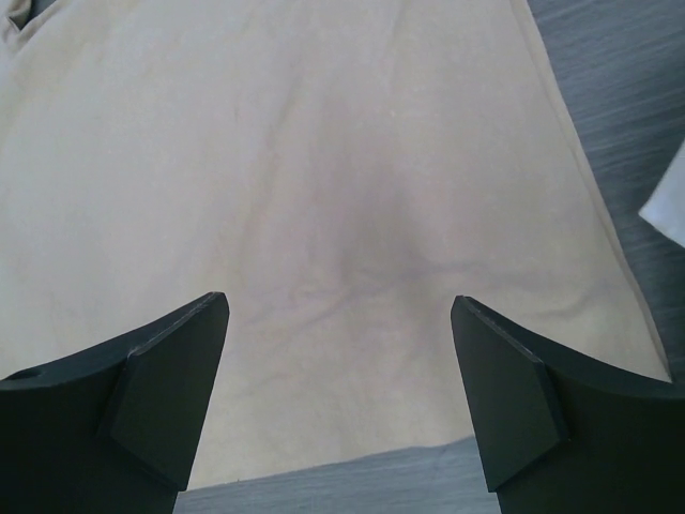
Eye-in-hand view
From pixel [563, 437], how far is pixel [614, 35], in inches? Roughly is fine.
11 in
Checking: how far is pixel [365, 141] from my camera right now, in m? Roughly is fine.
0.29 m
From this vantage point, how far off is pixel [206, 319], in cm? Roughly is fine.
13 cm
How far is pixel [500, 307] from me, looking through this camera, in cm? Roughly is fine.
27 cm
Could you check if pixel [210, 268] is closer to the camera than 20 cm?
No
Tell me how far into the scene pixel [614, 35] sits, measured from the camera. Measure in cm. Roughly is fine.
25 cm
